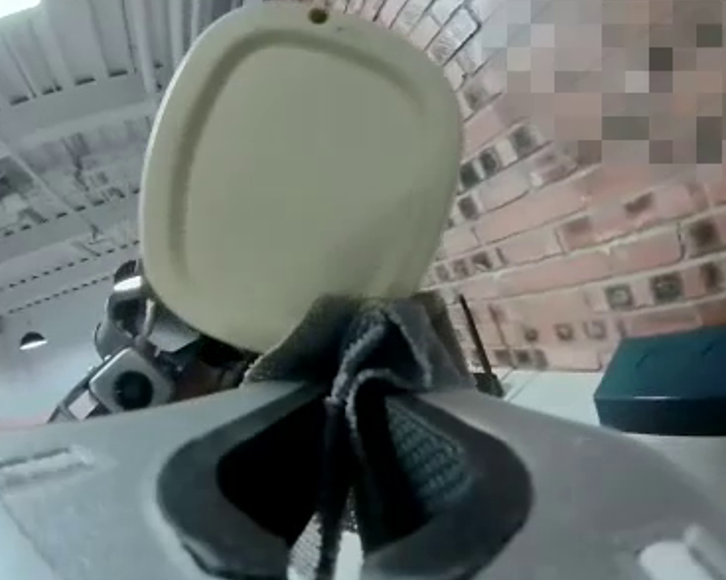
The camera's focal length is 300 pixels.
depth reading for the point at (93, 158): 195 centimeters
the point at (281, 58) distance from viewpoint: 7 centimeters
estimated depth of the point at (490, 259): 61 centimeters
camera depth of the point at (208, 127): 8 centimeters
